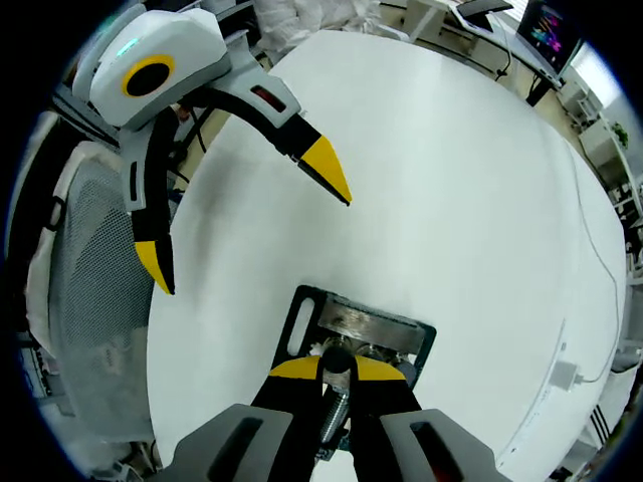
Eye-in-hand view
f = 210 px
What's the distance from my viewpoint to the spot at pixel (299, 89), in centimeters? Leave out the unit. 22.9
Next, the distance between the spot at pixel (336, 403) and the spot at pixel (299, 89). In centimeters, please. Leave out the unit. 36.1
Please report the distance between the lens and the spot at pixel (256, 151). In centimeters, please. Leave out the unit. 21.5
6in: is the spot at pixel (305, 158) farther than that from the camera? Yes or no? No
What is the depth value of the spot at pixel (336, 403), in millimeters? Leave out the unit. 141
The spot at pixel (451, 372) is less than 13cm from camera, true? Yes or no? No
